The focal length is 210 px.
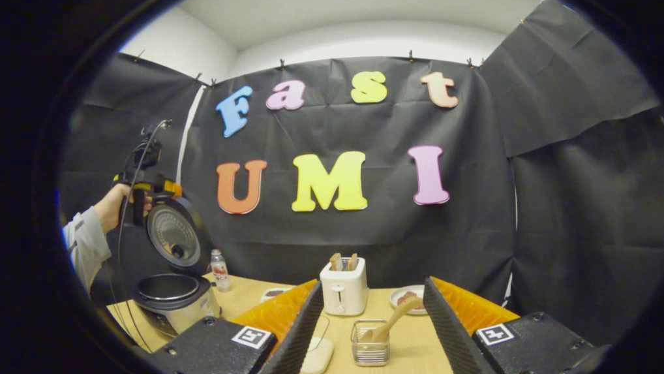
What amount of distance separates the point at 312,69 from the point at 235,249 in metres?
1.282

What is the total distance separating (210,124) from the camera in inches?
45.88

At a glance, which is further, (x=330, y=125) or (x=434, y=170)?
(x=330, y=125)

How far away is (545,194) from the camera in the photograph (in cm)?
53.4

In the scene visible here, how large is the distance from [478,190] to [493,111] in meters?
0.578

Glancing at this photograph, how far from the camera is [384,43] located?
3.936 feet

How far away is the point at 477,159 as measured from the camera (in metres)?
0.858

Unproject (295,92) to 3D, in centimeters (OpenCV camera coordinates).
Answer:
(-24.1, -63.7, 112.4)

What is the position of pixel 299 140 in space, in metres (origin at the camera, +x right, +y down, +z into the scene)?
(-0.174, -0.274, 1.069)

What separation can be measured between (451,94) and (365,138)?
61.0 centimetres

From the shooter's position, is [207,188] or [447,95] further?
[207,188]

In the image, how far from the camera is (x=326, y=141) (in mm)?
1054

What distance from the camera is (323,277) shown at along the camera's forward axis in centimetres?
56.2

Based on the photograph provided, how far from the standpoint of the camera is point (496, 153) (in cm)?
82.9

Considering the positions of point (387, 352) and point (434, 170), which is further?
point (434, 170)

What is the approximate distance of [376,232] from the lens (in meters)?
0.901

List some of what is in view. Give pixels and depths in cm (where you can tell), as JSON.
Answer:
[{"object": "chopstick holder", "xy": [370, 346], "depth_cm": 29.1}, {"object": "rice cooker", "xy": [172, 297]}, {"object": "shallow white dish", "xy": [316, 356], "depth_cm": 30.6}, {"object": "wooden spoon", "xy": [401, 310], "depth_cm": 29.2}, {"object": "white toaster", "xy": [343, 287], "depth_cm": 54.0}, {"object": "small bottle", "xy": [218, 272], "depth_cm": 68.8}]

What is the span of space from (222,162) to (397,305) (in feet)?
3.872
